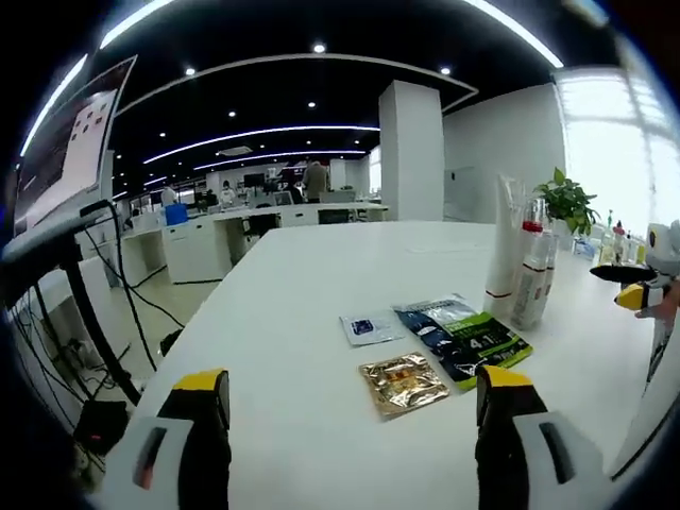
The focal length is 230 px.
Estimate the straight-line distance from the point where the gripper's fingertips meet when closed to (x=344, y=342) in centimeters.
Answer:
10.9

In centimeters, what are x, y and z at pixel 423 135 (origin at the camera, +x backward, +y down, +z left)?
(-230.9, -163.6, -90.1)

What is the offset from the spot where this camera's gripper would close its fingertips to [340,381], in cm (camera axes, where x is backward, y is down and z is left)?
(-5.2, 4.7, 0.6)

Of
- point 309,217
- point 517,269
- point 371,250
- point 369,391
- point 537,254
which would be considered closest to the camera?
point 369,391

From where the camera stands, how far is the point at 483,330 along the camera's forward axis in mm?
223

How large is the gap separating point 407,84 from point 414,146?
2.909ft

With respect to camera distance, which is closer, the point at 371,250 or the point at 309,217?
the point at 371,250

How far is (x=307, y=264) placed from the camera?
1.589 feet

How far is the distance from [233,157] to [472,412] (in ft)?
19.337

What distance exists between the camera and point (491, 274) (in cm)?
24.7

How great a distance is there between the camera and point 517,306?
216mm

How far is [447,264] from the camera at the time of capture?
18.26 inches

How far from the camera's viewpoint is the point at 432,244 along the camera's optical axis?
633 mm

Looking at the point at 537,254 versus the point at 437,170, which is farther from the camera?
the point at 437,170

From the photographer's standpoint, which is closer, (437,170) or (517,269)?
(517,269)

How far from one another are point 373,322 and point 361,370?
82 millimetres

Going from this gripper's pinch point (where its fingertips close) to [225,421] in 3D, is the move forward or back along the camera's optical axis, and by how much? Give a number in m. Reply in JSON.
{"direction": "back", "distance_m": 0.057}

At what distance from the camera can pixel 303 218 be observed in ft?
7.232

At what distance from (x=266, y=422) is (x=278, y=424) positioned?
1.0cm

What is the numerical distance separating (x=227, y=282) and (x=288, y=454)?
362 mm

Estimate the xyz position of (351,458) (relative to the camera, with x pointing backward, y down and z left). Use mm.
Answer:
(-106, 122, -1)

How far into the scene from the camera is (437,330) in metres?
0.234

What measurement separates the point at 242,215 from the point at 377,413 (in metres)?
2.456

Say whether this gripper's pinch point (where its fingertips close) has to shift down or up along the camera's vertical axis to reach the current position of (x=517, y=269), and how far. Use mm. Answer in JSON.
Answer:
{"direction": "up", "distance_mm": 49}

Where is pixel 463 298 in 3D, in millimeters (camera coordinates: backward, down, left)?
(-307, 45, -172)

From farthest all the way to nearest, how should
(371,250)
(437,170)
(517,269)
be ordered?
(437,170) → (371,250) → (517,269)

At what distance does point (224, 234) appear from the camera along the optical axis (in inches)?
90.94
